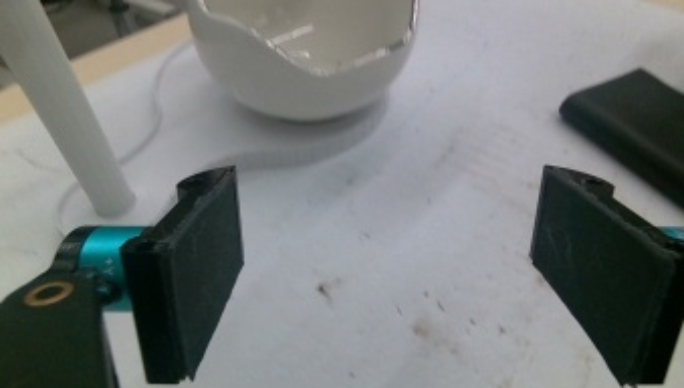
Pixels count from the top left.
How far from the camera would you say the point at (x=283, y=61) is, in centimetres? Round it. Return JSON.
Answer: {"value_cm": 22}
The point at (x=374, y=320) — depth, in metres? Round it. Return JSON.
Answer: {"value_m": 0.21}
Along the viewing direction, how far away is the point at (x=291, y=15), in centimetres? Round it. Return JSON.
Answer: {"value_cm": 31}
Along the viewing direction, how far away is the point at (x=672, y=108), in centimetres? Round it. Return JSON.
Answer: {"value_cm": 30}
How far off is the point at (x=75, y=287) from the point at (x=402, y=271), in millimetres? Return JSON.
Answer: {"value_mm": 178}
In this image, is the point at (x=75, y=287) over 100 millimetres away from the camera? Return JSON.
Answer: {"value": false}
